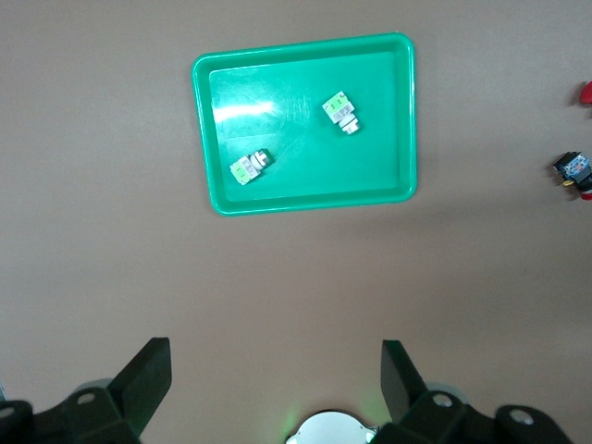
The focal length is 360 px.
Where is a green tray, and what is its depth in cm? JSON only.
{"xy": [260, 97], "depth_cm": 57.2}
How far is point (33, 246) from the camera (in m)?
0.648
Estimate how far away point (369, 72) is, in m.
0.558
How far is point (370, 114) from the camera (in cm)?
57.4
